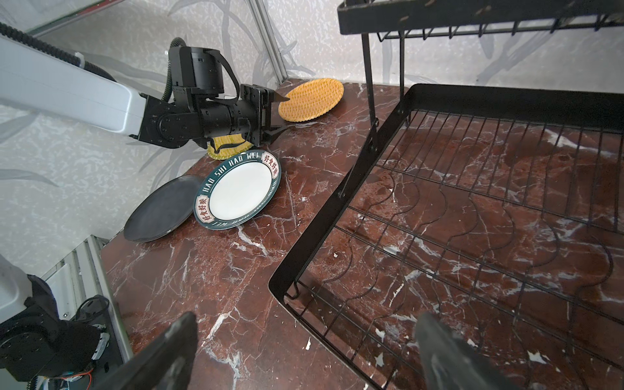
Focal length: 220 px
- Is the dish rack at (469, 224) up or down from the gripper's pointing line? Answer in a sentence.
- In the gripper frame, pointing straight at the dish rack at (469, 224) requires the gripper to move down.
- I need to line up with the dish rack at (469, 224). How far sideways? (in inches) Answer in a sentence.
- Centering the tool tip on the dish rack at (469, 224) calls for a sideways translation of 9 inches right.
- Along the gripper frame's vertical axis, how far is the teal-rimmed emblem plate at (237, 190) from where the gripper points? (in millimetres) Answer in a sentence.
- The up/down offset of the teal-rimmed emblem plate at (237, 190) from the tool axis, in the gripper frame, is 116 millimetres down.
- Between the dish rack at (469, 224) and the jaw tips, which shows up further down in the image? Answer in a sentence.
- In the image, the jaw tips appear further down.
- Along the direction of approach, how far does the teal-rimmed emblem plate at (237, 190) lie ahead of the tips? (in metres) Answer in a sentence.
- For the fingertips to be even with the teal-rimmed emblem plate at (237, 190), the arm must advance 0.37 metres.
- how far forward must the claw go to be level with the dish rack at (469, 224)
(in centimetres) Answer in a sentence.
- Along the gripper's pointing direction, the dish rack at (469, 224) lies ahead of the fingertips by 19 centimetres.
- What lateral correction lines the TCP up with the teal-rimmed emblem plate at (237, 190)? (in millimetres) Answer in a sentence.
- With respect to the gripper tips, the lateral displacement of the teal-rimmed emblem plate at (237, 190) is 152 millimetres left.
